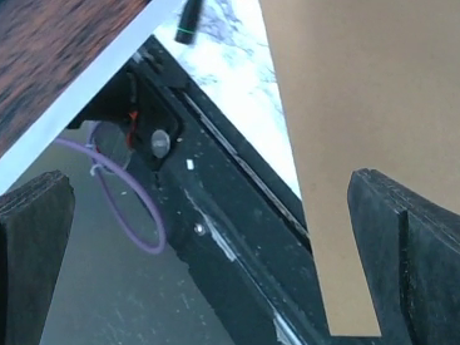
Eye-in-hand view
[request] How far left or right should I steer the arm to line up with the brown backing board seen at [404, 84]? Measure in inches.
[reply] 5.0 inches to the right
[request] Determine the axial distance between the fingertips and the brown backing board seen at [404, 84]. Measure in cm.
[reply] 15.2 centimetres
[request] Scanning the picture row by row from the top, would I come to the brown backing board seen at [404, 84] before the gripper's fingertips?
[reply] yes
